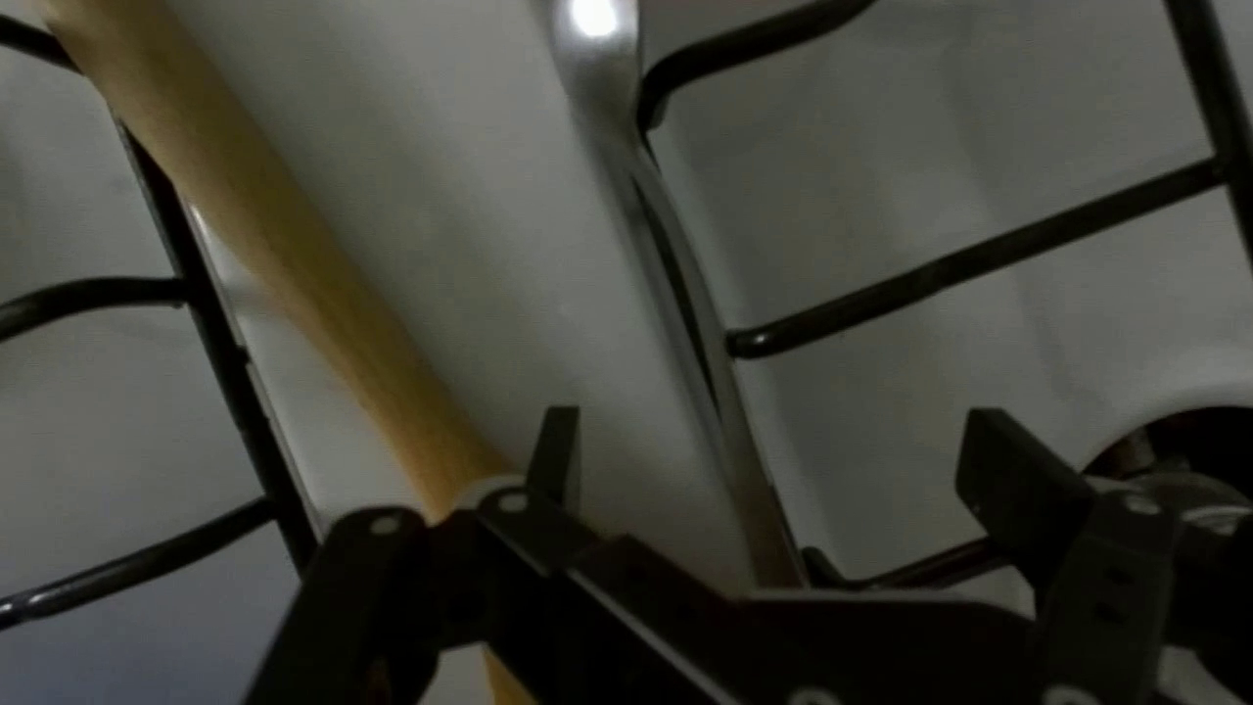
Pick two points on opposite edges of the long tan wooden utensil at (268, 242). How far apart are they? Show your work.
Actual size ≈ 2.1 cm
Edges: (241, 264), (315, 206)
Size in pixels = sqrt((315 - 241)^2 + (264 - 206)^2) = 94 px
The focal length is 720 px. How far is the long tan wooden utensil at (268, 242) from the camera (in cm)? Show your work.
Depth = focal length * actual size / size in pixels = 720 * 2.1 / 94 = 16.1 cm
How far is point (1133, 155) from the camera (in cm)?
19.8
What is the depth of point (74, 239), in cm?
19.7
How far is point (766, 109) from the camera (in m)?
0.195
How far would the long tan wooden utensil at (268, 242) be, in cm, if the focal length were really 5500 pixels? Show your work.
Depth = focal length * actual size / size in pixels = 5500 * 2.1 / 94 = 122.9 cm
